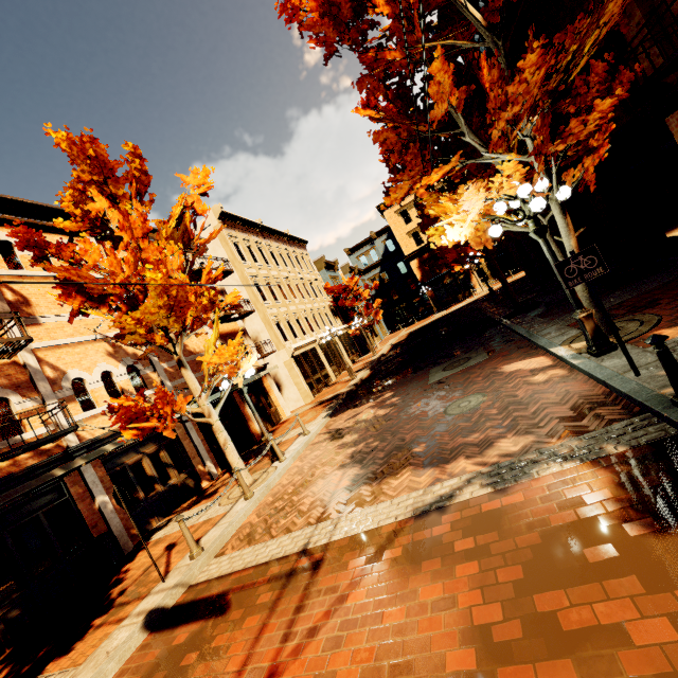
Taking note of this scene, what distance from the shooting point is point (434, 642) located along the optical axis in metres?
2.86

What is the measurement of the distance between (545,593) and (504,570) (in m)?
0.42

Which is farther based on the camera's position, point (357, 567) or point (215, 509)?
point (215, 509)

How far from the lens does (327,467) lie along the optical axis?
8.40 meters

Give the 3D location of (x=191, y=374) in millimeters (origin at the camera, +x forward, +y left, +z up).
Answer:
(9688, 4223, -1014)

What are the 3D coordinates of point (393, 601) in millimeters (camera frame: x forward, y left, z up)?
(3486, -561, -2696)

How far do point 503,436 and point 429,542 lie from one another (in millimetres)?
2349

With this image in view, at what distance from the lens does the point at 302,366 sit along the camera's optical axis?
898 inches

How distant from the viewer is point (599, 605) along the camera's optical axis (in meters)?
2.50

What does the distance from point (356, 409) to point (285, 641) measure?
9.51 metres

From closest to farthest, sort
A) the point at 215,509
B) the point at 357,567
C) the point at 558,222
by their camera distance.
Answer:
the point at 357,567 < the point at 558,222 < the point at 215,509

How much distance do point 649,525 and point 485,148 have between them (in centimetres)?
735

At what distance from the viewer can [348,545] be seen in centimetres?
483

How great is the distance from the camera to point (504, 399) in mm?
6910

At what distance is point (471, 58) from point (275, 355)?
686 inches

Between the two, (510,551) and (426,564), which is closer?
(510,551)

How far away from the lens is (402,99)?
12812 millimetres

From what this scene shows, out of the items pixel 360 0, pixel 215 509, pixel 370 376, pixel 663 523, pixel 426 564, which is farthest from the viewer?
pixel 370 376

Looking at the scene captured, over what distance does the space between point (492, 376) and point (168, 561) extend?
8.69 m

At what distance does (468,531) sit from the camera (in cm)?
389

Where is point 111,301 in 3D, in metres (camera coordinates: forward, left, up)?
(9.01, 6.04, 1.00)

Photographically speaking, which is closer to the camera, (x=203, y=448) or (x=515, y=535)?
(x=515, y=535)

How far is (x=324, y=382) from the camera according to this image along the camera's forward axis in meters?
24.6
